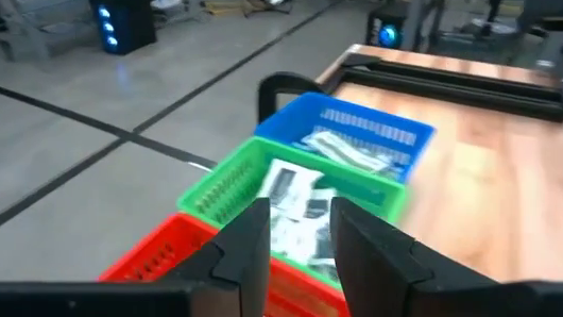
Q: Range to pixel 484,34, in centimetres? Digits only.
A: 252.8
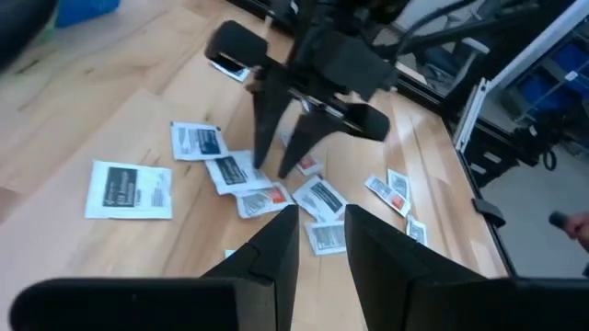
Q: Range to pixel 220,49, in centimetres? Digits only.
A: 22.1
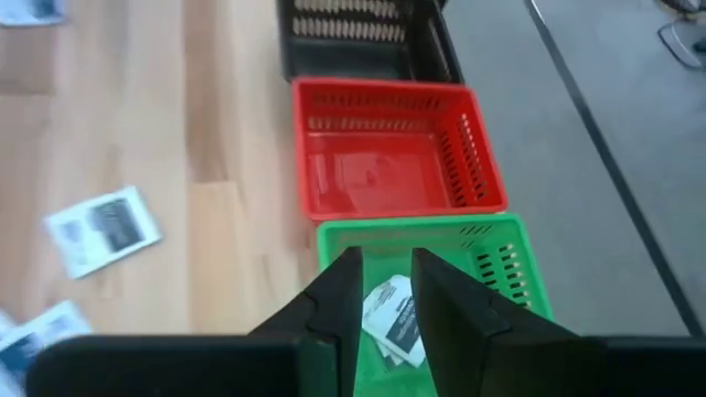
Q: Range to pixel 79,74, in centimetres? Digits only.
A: 28.8
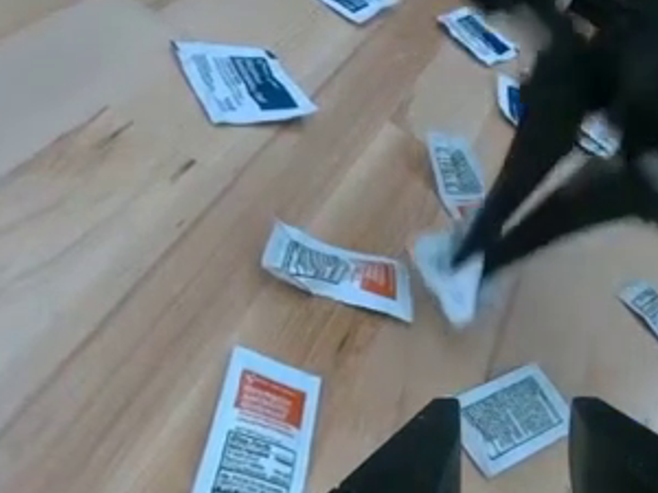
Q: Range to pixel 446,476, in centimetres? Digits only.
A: 7.6
